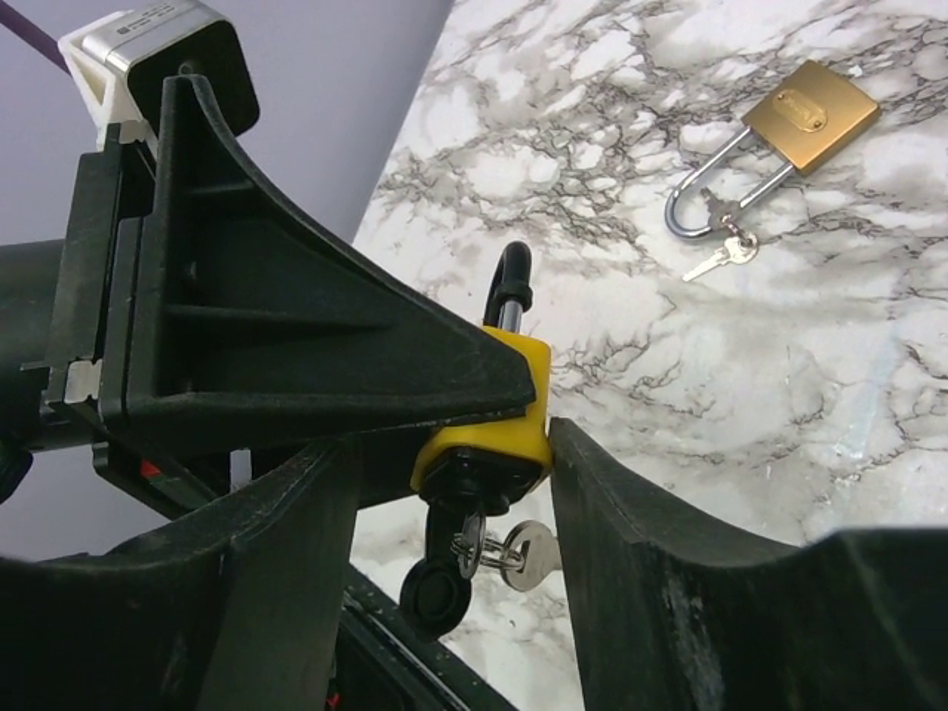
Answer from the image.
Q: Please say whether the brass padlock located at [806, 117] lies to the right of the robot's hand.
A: Yes
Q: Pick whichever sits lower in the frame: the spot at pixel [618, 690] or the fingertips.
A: The spot at pixel [618, 690] is lower in the frame.
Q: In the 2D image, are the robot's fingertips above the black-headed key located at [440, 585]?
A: Yes.
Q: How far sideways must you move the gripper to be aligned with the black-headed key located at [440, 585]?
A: For the black-headed key located at [440, 585]: 0.2 inches to the left.
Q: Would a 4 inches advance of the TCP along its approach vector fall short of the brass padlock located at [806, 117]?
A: Yes
